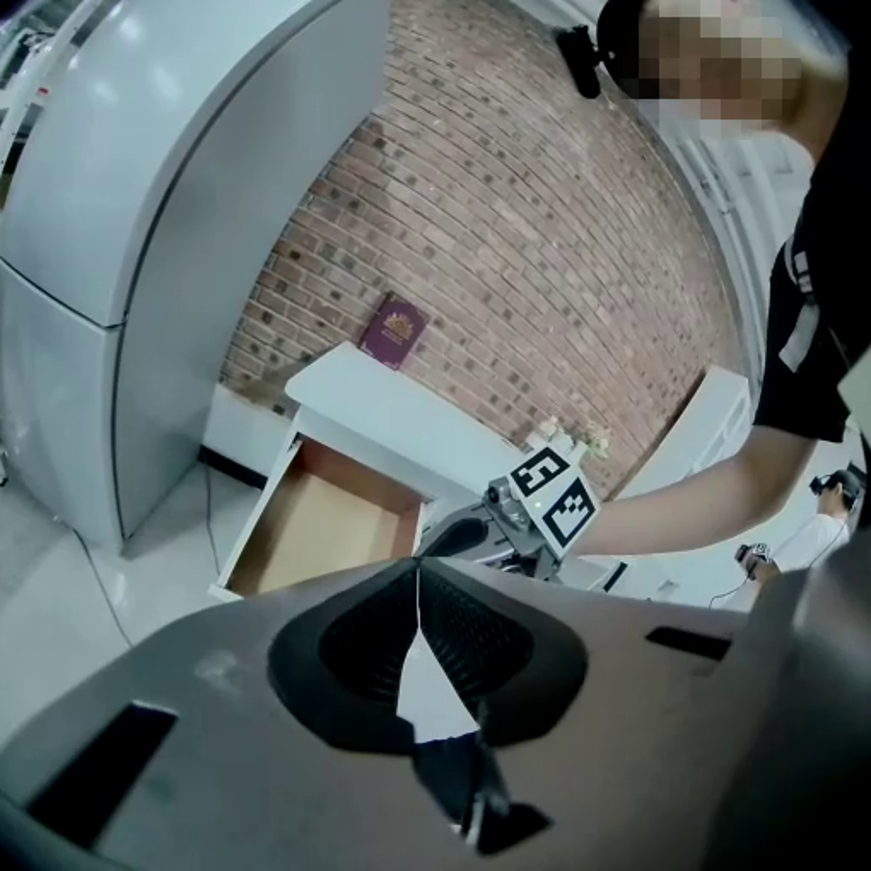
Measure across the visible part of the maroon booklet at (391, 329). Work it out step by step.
Physical span ~ 15.7 cm
Edges: (372, 318), (413, 343)
Span in pixels = sqrt((413 - 372)**2 + (343 - 318)**2) = 48 px
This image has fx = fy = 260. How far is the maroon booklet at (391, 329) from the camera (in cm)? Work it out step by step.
Depth = focal length * physical span / span in pixels = 260 * 15.7 / 48 = 85.0 cm
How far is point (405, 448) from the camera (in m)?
0.406
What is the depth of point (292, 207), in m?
0.562
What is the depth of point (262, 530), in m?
0.416
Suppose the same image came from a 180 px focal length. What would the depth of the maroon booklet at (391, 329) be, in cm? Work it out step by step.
Depth = focal length * physical span / span in pixels = 180 * 15.7 / 48 = 58.9 cm
